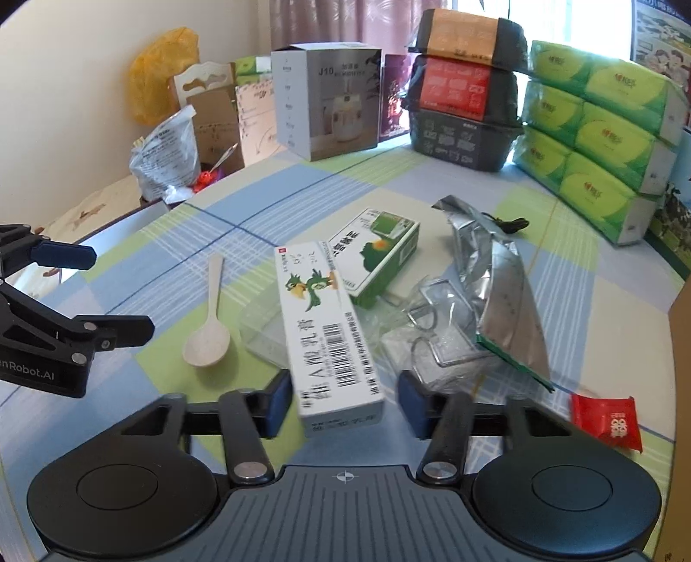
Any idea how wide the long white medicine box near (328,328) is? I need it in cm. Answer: 3.8 cm
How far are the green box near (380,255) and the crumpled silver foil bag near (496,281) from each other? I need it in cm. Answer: 9.6 cm
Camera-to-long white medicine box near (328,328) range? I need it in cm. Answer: 16.4 cm
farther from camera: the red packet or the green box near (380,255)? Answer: The green box
